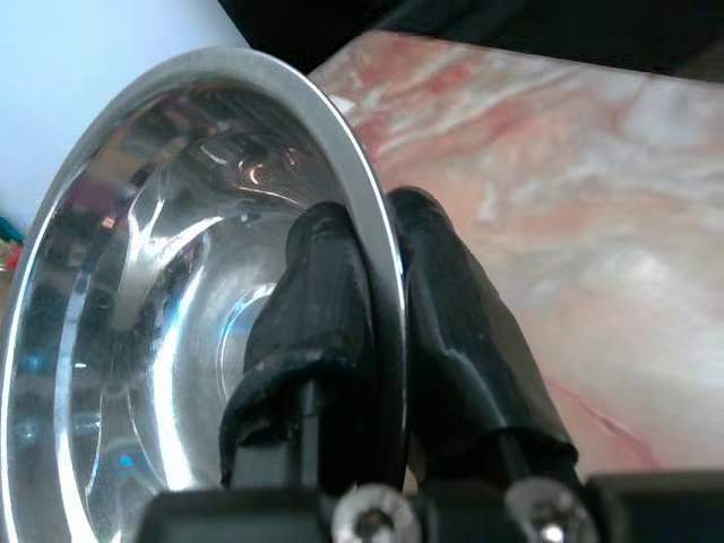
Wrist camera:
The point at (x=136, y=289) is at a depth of 0.16 meters.
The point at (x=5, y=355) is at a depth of 0.15 meters.
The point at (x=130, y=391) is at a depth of 0.16 meters.
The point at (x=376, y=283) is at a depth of 0.07 meters.
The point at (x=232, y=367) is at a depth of 0.14 meters.
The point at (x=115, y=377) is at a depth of 0.16 meters.
